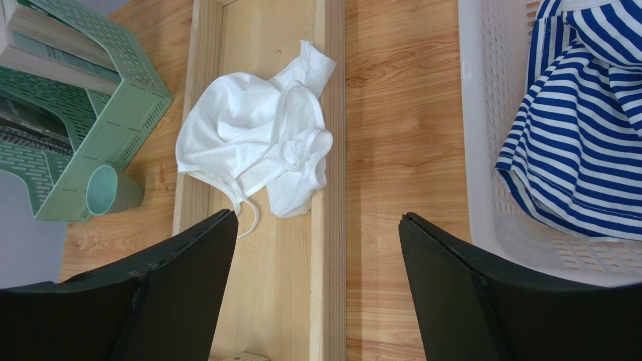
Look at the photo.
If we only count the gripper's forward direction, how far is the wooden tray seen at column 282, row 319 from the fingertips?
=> About 3.4 centimeters, forward only.
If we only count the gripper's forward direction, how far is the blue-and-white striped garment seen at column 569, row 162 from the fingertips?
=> About 7.0 centimeters, forward only.
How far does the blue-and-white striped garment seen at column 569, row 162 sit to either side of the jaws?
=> That's 17.7 centimeters to the right.
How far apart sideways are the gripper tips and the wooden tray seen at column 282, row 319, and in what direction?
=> Probably 4.1 centimeters to the left.
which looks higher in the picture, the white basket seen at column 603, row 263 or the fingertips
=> The fingertips are higher in the picture.
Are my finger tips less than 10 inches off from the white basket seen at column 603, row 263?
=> yes
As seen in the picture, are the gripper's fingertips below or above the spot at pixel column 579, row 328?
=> The gripper's fingertips appear above the spot at pixel column 579, row 328 in the picture.
